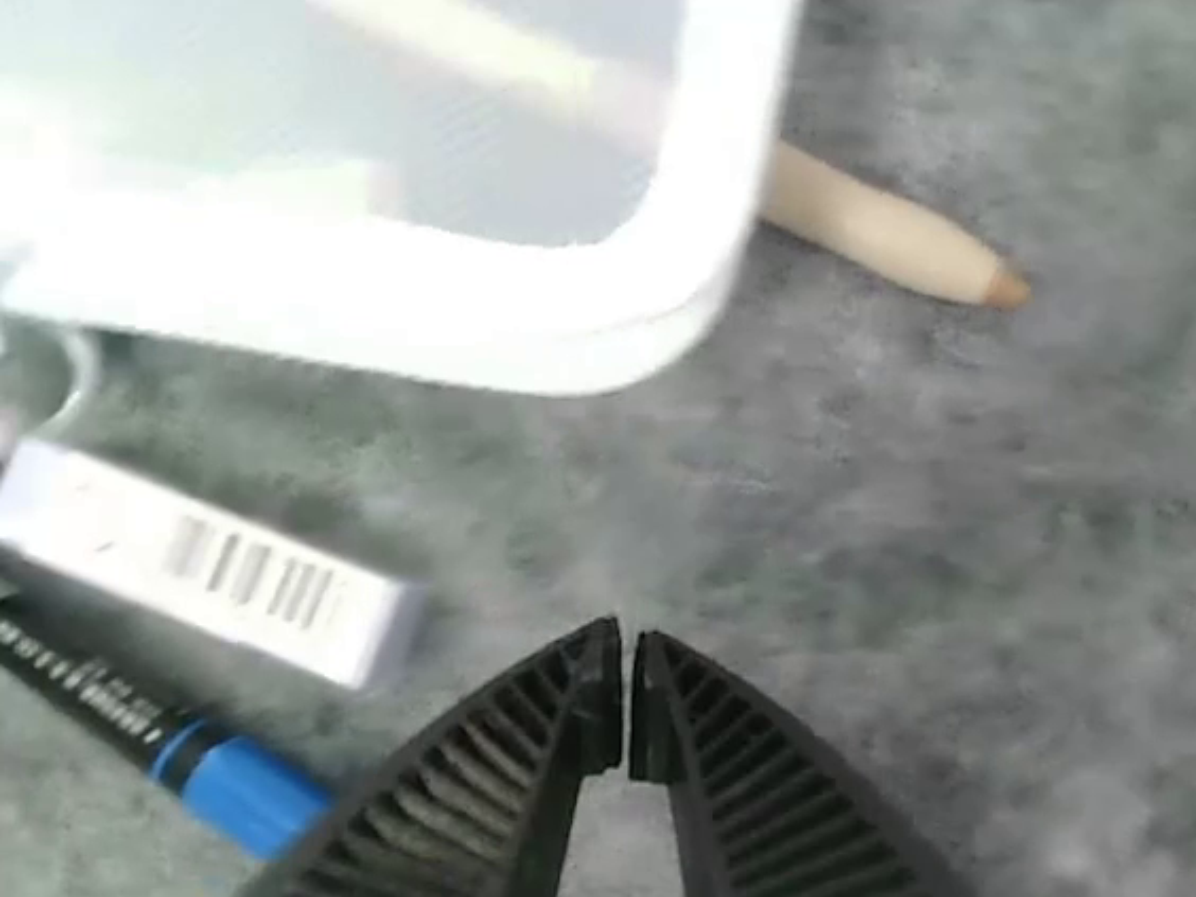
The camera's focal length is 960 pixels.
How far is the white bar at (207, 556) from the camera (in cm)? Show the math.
Real size ≈ 1.7 cm
Edges: (182, 621), (226, 511)
Apparent size = √((226 - 182)² + (621 - 511)²) = 118 px
Distance from the camera = focal length · real size / apparent size = 960 · 1.7 / 118 = 13.8 cm
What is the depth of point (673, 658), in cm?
12.1
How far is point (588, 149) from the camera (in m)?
0.145
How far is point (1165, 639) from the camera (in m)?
0.130
